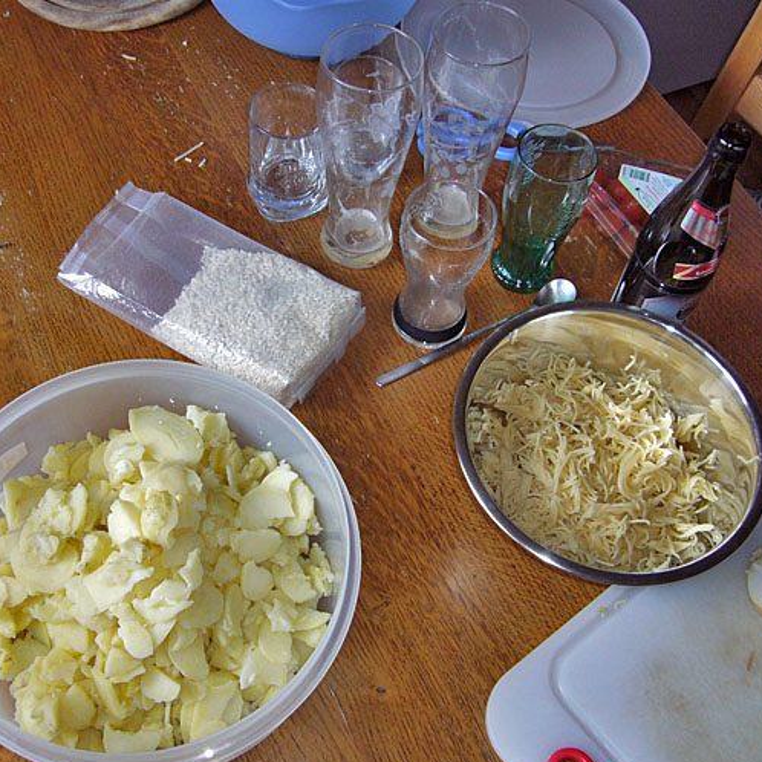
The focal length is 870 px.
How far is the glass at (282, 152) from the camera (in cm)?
88.3
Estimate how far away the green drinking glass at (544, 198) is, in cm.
82.6
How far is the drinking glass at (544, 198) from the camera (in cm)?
82.6
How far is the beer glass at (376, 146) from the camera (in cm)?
80.4
